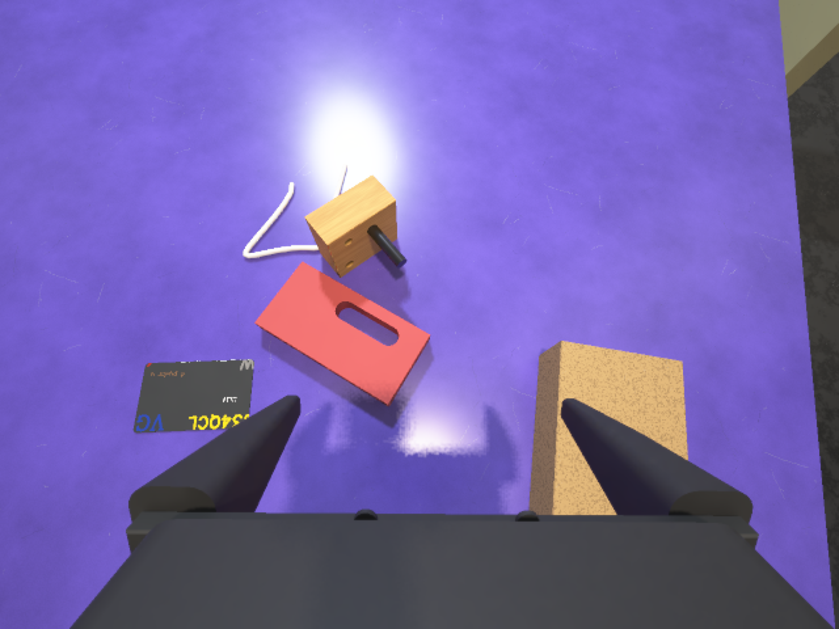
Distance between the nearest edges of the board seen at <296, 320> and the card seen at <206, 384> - 25 millimetres
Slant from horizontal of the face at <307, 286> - 0 deg
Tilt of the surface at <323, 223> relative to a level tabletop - 1 deg
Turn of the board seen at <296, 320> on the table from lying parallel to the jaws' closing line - 30 deg
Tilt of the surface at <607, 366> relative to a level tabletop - 0 deg
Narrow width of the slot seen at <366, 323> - 16 millimetres
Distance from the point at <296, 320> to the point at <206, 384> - 87 millimetres
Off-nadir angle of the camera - 19 deg
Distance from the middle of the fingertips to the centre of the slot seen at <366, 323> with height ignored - 90 millimetres
